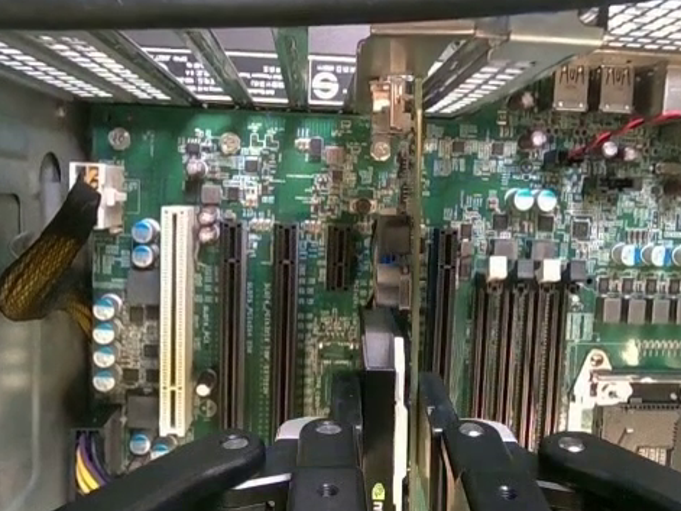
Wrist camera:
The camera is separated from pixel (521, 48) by 12 cm.
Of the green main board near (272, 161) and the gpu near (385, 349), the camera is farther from the green main board.
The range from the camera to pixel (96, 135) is 22 cm.
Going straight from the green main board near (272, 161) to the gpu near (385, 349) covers 10 cm.
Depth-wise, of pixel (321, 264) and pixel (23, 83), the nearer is pixel (23, 83).
